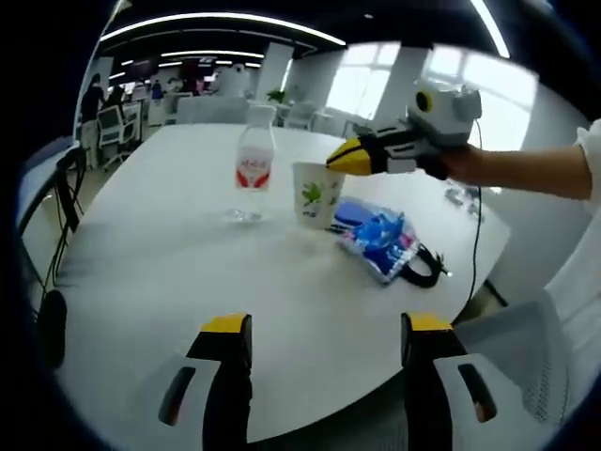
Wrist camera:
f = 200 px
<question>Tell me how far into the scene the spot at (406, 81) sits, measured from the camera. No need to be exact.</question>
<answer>Roughly 221 cm from the viewpoint.</answer>
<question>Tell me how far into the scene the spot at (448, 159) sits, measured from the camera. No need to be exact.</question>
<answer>Roughly 20 cm from the viewpoint.</answer>
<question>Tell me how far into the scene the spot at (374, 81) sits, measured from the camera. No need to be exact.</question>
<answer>Roughly 276 cm from the viewpoint.</answer>
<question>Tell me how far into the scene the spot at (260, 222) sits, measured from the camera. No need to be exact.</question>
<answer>Roughly 32 cm from the viewpoint.</answer>
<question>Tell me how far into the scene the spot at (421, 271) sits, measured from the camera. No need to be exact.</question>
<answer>Roughly 33 cm from the viewpoint.</answer>
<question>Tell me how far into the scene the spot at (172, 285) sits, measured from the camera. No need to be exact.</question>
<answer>Roughly 18 cm from the viewpoint.</answer>
